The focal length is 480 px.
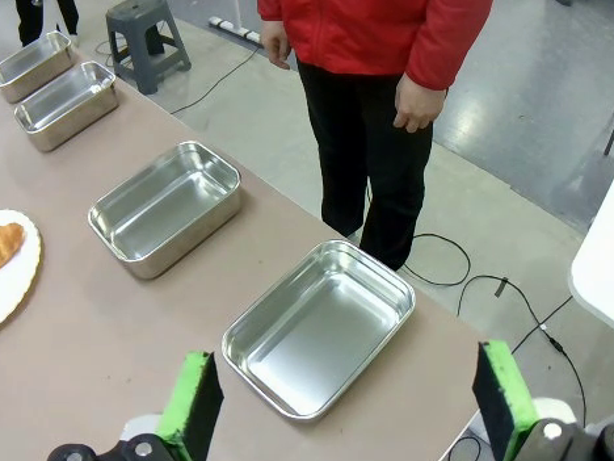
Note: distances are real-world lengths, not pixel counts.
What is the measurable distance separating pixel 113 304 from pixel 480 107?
1.98 meters

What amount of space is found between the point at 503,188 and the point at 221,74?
150.3 cm

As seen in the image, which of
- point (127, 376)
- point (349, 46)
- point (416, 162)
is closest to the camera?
point (127, 376)

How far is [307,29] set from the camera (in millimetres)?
825

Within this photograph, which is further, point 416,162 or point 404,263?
point 404,263

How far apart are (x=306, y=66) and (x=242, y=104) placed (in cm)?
122.5

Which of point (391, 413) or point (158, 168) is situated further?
point (158, 168)

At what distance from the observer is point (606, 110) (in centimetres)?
205.1

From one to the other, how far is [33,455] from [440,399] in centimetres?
45.3

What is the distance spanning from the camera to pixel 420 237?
5.432ft

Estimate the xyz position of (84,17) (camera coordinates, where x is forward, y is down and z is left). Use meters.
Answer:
(2.926, -1.519, 1.610)

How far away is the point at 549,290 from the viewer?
147.6 cm

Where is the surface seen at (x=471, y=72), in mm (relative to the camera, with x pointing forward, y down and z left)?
(2256, -812, -844)

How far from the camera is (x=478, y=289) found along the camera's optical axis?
1.50 metres

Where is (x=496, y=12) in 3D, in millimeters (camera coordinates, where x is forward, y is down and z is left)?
(2664, -1401, -1209)

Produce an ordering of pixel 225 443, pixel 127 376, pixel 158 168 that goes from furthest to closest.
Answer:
pixel 158 168 > pixel 127 376 > pixel 225 443

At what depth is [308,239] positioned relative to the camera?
23.16 inches

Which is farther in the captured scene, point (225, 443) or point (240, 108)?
point (240, 108)

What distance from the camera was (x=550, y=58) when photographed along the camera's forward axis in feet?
7.66

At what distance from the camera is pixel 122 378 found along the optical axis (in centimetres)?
48.9

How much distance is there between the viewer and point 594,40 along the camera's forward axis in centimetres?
248.7

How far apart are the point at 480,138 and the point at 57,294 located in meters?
1.83

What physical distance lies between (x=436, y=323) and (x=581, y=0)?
3.50 m
